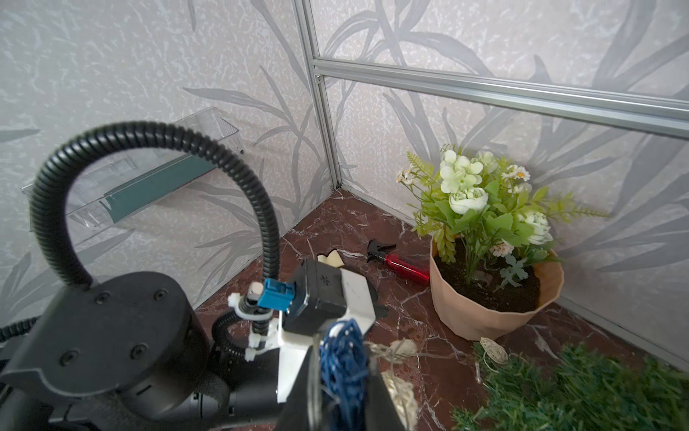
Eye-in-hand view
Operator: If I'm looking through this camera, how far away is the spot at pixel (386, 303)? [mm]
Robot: Its depth is about 590mm.
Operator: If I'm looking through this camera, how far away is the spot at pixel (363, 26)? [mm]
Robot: Its depth is about 530mm.
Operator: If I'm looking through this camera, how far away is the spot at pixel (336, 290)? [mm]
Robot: Its depth is about 128mm.
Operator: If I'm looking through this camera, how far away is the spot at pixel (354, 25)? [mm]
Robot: Its depth is about 544mm.
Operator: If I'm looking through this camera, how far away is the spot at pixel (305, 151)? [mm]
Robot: Its depth is about 807mm.
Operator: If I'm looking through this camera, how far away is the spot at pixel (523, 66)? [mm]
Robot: Its depth is about 382mm.
